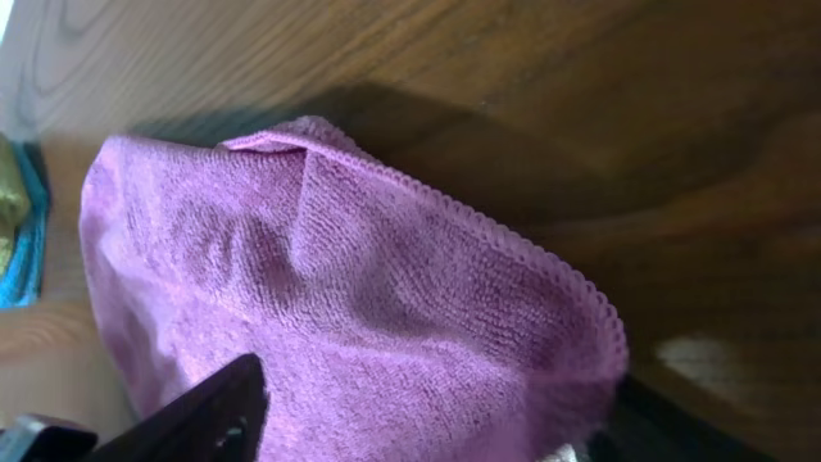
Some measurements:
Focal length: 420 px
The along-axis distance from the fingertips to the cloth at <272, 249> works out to 53 millimetres.
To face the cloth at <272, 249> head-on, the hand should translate 46 millimetres left and 7 millimetres up.
